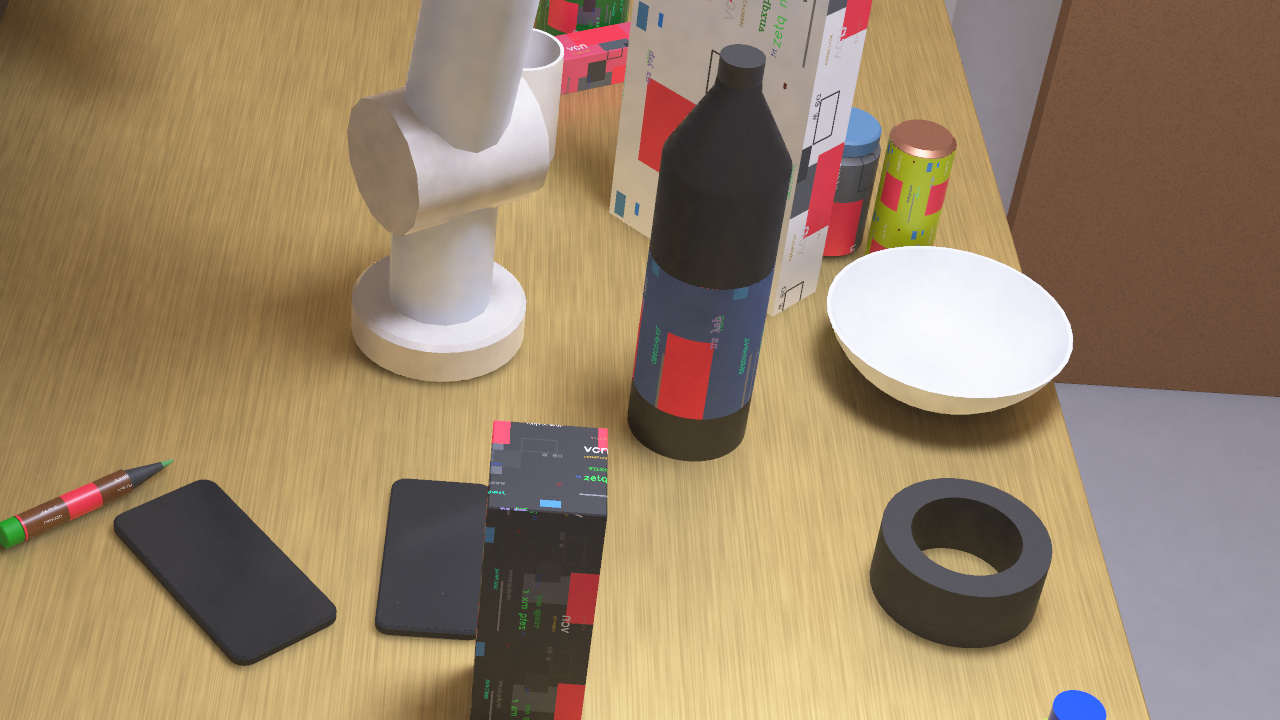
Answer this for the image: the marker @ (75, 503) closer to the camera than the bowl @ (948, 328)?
Yep
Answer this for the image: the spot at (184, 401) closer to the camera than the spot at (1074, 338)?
Yep
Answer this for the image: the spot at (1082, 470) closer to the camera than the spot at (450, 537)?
Nope
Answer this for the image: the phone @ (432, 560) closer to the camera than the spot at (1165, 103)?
Yep
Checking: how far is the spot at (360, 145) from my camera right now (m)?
1.50 m
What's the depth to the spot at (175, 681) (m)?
1.31 m
